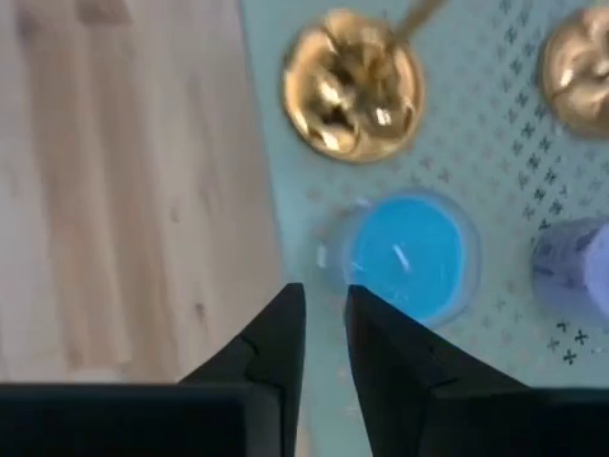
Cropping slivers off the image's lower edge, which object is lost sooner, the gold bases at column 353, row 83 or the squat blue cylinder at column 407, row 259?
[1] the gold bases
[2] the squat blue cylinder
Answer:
2
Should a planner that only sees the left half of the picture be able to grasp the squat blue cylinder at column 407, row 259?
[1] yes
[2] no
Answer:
2
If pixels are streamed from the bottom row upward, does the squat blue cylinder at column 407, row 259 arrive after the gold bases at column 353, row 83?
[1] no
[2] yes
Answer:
1
